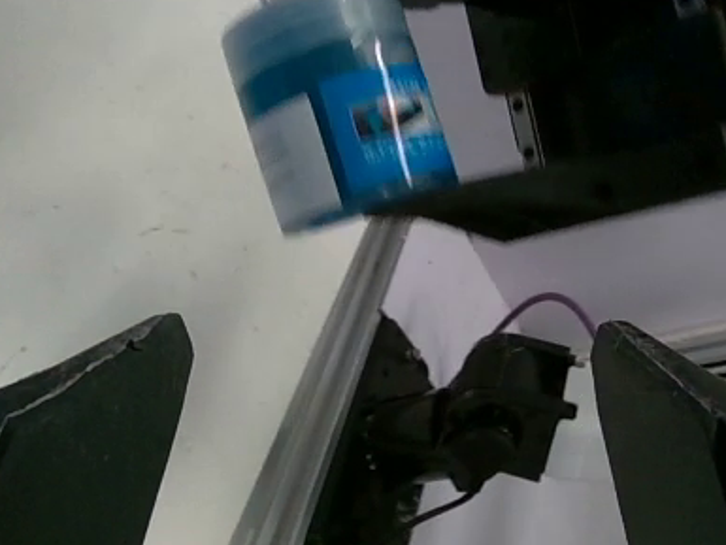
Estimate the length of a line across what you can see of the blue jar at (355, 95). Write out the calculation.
Physical size ≈ 5.9 cm
Opposite edges: (248, 131), (422, 74)
Apparent size = √((422 - 248)² + (131 - 74)²) = 183 px
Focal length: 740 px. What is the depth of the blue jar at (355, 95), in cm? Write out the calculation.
Distance = focal length · physical size / apparent size = 740 · 5.9 / 183 = 23.9 cm
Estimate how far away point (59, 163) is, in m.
0.371
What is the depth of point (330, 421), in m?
0.493
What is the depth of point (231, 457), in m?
0.422
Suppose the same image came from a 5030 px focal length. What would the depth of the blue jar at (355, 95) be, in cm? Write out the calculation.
Distance = focal length · physical size / apparent size = 5030 · 5.9 / 183 = 162.2 cm
